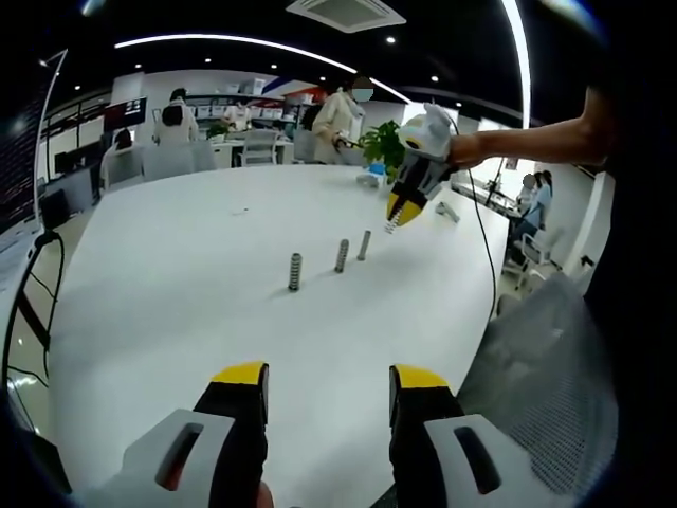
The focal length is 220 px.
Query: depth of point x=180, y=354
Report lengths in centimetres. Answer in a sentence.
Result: It's roughly 19.3 cm from the lens.
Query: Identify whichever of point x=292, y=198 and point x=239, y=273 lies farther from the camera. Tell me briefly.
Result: Looks like point x=292, y=198.
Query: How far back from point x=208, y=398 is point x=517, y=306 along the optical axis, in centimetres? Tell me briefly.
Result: Roughly 21.6 cm.
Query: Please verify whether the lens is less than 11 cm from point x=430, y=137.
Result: No.
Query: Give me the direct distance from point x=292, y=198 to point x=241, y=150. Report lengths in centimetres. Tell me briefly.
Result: Just about 275.9 cm.
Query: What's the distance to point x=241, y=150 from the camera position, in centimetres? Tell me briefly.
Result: 273.8 cm from the camera.
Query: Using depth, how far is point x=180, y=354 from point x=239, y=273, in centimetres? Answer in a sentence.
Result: They're about 16.5 cm apart.
